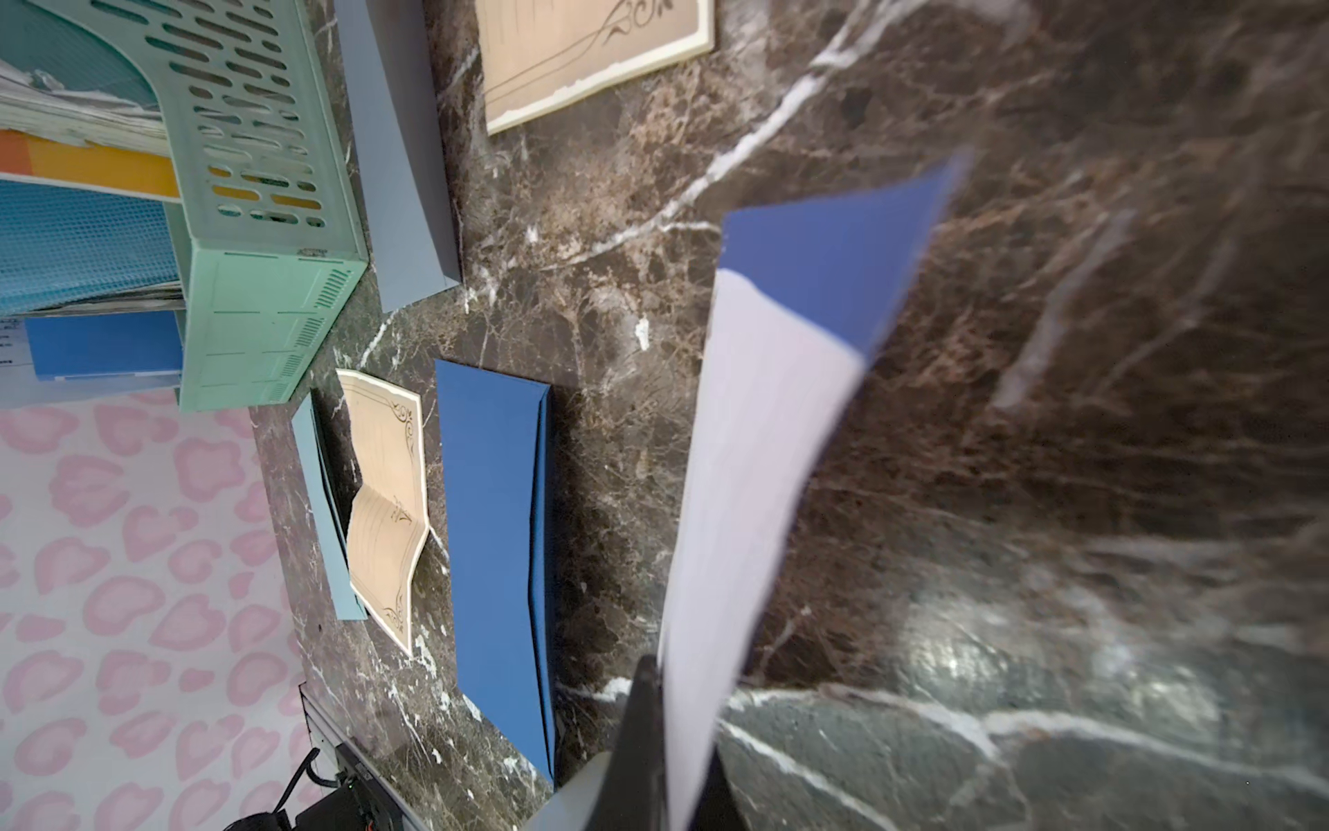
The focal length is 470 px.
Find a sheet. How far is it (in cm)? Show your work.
Location: (390, 509)
Opposite edges: (379, 380), (393, 640)
Apparent span = sqrt((393 - 379)^2 + (640 - 380)^2) = 260 px
Physical span: about 18.8 cm
Distance from the camera = focal length * physical span / apparent span = 470 * 18.8 / 260 = 34.0 cm
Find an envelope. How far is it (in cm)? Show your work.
Location: (491, 408)
Opposite edges: (492, 372), (512, 744)
Apparent span = sqrt((512 - 492)^2 + (744 - 372)^2) = 373 px
Physical span: about 21.6 cm
Distance from the camera = focal length * physical span / apparent span = 470 * 21.6 / 373 = 27.2 cm
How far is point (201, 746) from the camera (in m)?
0.675
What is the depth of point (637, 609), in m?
0.201
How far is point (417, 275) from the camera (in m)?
0.285
